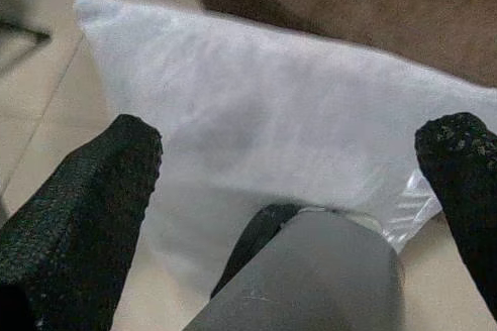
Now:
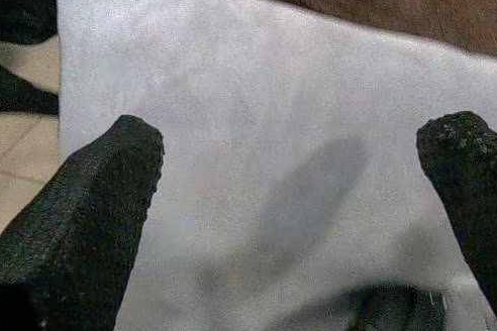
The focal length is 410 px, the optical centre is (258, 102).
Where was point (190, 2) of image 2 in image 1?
[200, 47]
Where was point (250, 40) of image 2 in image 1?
[247, 82]
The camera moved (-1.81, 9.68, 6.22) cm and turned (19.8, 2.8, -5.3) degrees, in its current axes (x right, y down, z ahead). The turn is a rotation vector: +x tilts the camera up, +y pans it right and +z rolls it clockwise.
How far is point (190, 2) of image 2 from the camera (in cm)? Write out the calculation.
Same point in image 1: (200, 47)
Lens distortion: small
Corrected for the turn = (200, 47) rotated by (-19.8, -2.8, 5.3) degrees = (177, 184)
Disparity in y = 184 - 2 = 182 px
Pixels from centre = 184 - 102 = 82 px
Depth = (focal length × move down - pixels from centre × move ahead) / disparity = (410 × 9.68 - 82 × 6.22) / 182 = (3968.8 - 510.04) / 182 = 3458.76 / 182 = 19.0 cm
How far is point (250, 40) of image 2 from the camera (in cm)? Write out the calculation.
Same point in image 1: (247, 82)
Lens distortion: small
Corrected for the turn = (247, 82) rotated by (-19.8, -2.8, 5.3) degrees = (221, 225)
Disparity in y = 225 - 40 = 185 px
Pixels from centre = 225 - 102 = 123 px
Depth = (focal length × move down - pixels from centre × move ahead) / disparity = (410 × 9.68 - 123 × 6.22) / 185 = (3968.8 - 765.06) / 185 = 3203.74 / 185 = 17.3 cm
